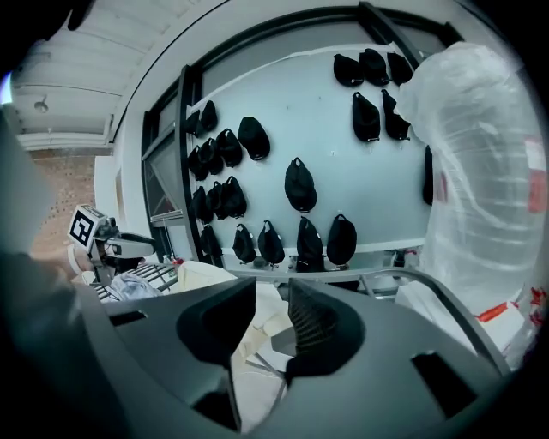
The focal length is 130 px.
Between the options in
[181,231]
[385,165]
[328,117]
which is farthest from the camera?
[181,231]

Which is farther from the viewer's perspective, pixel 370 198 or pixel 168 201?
pixel 168 201

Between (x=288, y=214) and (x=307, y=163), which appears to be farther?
(x=288, y=214)

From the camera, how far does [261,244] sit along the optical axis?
2.369ft

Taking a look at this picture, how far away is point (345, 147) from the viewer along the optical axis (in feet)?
1.77

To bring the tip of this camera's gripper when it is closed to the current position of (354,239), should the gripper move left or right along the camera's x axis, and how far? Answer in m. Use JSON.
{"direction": "right", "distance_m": 0.395}

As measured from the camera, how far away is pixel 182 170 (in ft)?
2.73

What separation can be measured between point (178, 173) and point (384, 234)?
138.6cm

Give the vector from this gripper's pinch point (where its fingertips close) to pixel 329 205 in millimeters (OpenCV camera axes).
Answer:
(299, -98, 515)

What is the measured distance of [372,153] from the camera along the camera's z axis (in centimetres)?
49.8

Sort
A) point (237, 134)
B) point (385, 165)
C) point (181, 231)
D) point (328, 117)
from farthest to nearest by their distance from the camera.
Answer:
1. point (181, 231)
2. point (237, 134)
3. point (328, 117)
4. point (385, 165)

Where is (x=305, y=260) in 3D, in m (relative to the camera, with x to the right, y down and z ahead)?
(0.183, 0.250, 0.667)

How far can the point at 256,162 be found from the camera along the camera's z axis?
0.72m

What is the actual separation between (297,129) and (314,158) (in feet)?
0.61

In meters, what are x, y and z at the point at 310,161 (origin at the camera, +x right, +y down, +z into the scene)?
(0.193, -0.268, 0.617)

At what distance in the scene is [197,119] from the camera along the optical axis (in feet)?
2.51

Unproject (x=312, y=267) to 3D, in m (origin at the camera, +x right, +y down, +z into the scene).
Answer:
(0.224, 0.293, 0.668)

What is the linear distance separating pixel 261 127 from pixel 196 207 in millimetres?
670

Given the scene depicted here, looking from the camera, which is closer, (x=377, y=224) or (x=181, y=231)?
(x=377, y=224)

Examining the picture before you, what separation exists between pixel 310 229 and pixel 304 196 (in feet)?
0.61

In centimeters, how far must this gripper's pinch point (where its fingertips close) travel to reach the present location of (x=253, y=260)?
78.1

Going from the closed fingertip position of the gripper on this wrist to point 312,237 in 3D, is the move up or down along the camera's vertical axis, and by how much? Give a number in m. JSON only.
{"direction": "down", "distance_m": 0.070}

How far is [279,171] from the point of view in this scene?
68.5 centimetres

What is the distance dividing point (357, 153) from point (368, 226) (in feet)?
1.20

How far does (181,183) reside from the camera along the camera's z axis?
0.84 metres

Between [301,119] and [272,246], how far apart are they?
71.2 centimetres

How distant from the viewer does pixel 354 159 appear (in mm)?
536
